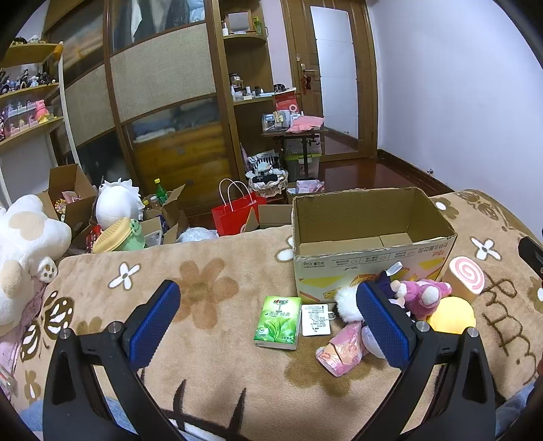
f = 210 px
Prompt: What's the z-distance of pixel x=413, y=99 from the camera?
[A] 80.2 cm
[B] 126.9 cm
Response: B

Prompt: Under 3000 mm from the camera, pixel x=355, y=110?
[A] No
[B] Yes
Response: B

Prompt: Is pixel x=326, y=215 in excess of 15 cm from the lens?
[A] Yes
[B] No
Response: A

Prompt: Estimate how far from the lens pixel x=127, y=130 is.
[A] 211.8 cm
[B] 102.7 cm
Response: B

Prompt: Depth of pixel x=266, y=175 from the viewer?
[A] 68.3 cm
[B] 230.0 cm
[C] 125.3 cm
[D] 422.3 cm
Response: C

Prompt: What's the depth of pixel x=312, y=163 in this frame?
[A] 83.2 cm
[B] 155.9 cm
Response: B

